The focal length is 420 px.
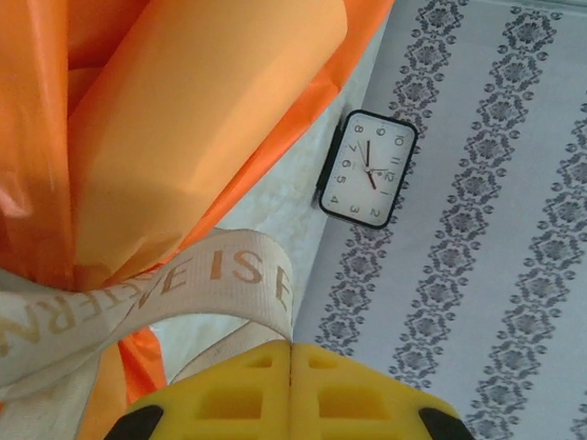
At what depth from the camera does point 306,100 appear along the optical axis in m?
0.166

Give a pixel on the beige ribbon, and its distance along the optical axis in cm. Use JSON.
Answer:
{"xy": [169, 283], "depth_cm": 10.4}

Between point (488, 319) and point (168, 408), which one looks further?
point (488, 319)

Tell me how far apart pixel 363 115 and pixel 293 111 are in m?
0.406

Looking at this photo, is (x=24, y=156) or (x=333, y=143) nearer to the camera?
(x=24, y=156)

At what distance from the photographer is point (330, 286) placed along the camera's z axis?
0.717 meters

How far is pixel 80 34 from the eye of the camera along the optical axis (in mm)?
117

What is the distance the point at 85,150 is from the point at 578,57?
2.327 feet

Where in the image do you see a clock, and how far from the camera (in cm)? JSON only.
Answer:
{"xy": [368, 170], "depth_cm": 54.3}

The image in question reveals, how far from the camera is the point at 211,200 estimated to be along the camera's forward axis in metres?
0.127

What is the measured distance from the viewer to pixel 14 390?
101 millimetres

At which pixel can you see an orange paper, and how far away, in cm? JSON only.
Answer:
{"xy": [169, 114], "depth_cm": 10.6}

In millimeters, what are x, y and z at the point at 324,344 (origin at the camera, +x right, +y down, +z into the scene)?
(53, 217, 726)

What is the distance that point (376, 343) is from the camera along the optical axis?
2.298ft

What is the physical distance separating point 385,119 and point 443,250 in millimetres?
248

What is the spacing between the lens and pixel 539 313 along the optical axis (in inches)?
24.64

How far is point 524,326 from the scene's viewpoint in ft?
2.076

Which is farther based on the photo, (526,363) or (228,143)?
(526,363)

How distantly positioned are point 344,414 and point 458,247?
2.078ft

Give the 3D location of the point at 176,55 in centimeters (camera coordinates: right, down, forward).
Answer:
(-2.9, -4.1, 10.2)
